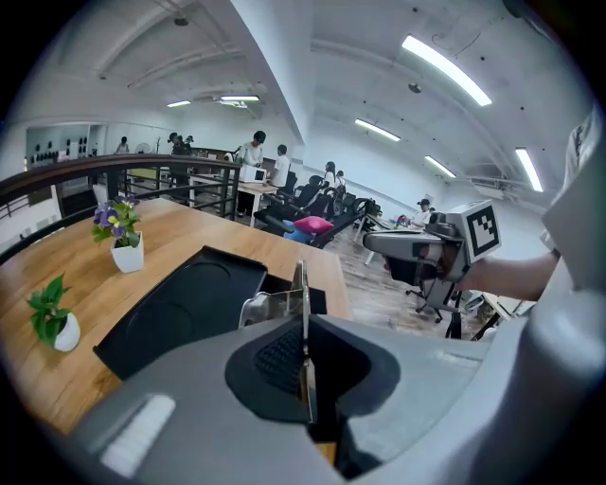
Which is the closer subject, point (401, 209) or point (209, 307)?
point (209, 307)

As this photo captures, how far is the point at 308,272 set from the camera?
42.4 centimetres

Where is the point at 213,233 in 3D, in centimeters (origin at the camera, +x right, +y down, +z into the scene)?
(-31.9, -3.5, 44.9)

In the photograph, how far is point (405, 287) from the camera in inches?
77.72

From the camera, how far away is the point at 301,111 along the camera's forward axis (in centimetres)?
239.5

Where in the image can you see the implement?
(300, 283)

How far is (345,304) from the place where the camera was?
1.123 feet

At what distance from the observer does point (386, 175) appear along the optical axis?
390.6 cm

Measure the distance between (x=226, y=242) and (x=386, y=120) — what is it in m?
4.640

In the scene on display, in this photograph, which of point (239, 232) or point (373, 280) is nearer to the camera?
point (239, 232)

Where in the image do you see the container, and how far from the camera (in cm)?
[179,303], 14.2 cm

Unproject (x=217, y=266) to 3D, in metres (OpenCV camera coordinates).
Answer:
(-0.154, 0.040, 0.226)

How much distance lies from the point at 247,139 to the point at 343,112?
9.614 feet

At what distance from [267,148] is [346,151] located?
2.411 meters

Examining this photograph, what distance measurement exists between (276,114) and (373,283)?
5.098m

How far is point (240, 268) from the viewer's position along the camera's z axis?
0.242 metres

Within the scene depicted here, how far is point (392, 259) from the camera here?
201mm

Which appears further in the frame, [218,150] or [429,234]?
[218,150]

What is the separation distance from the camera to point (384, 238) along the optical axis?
17.4cm
